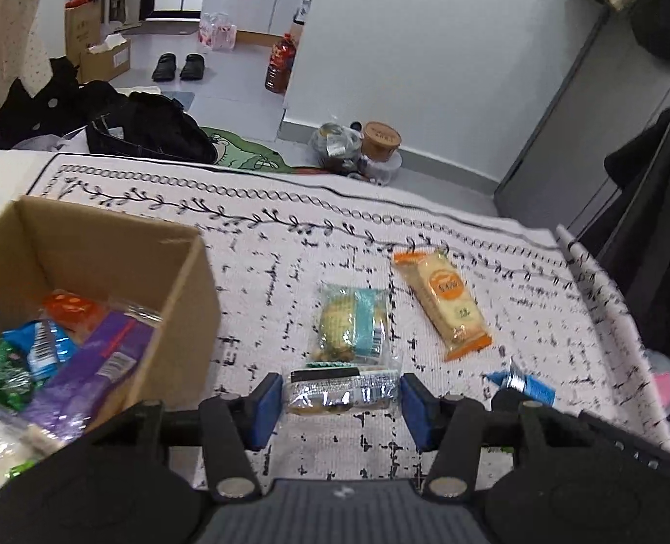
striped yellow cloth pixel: Not in the image.
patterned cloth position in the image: x=443, y=224
